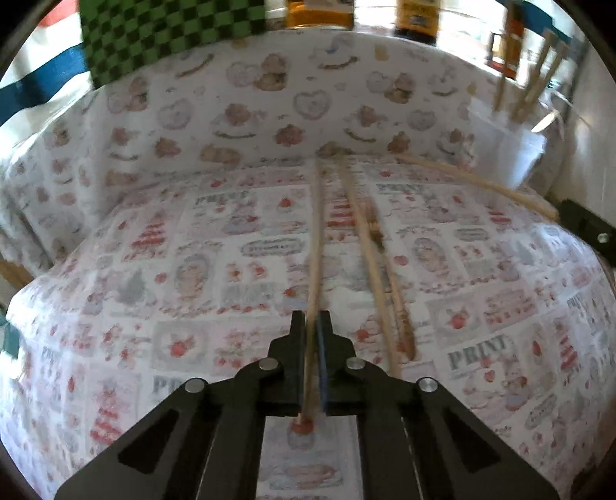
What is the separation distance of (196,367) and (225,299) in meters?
0.047

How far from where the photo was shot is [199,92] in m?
0.160

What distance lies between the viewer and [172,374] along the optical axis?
0.357 feet

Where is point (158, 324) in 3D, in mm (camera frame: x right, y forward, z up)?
(-97, 128, -44)

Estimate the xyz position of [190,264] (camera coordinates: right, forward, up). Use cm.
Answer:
(-8.5, 15.9, -0.5)

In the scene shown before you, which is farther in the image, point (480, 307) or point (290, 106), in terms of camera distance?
point (290, 106)

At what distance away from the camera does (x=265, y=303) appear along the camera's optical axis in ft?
0.459

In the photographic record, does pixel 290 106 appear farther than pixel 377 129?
No

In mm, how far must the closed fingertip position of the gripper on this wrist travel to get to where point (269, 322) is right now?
21

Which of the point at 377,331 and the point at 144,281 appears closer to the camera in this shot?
the point at 377,331

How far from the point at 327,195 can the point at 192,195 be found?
0.133 meters

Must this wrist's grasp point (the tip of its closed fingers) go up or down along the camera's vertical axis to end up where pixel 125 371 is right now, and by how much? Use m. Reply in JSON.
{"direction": "down", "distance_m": 0.039}

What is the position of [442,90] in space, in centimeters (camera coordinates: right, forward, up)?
(15.5, 18.6, 18.9)

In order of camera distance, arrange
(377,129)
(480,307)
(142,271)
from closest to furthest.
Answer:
(480,307), (142,271), (377,129)

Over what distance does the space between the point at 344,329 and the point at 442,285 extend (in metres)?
0.077

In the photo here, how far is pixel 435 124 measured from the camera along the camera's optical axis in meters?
0.222

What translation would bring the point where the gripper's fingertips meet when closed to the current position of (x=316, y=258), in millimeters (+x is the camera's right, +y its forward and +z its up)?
(7, 30, 34)

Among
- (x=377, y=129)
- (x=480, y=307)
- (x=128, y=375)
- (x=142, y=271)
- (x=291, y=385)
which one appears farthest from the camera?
(x=377, y=129)

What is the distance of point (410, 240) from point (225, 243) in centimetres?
14.2

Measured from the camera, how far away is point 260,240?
0.172m

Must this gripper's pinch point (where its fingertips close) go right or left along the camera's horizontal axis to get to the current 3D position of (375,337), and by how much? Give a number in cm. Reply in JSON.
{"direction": "right", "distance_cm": 3.9}

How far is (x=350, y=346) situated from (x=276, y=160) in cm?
21.4

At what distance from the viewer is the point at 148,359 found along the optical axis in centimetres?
11.3

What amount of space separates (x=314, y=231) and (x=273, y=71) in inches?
5.95

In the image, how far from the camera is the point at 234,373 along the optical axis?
0.368 ft

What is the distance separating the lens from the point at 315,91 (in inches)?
7.27

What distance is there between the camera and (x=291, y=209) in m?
0.193
